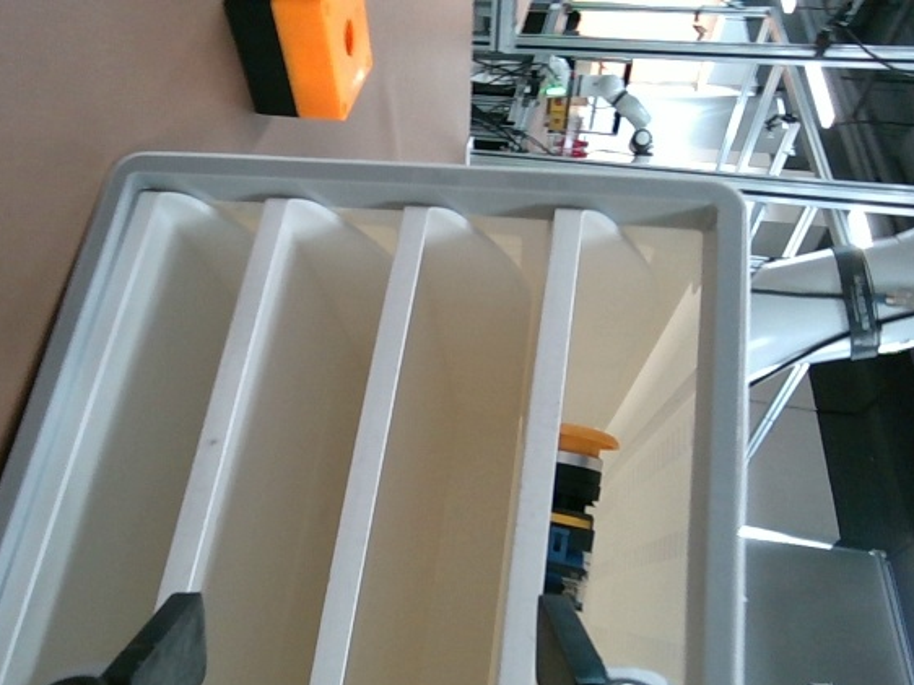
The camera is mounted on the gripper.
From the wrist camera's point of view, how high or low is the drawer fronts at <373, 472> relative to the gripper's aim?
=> Roughly 0.025 m up.
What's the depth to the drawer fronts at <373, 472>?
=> Roughly 0.249 m from the viewpoint.
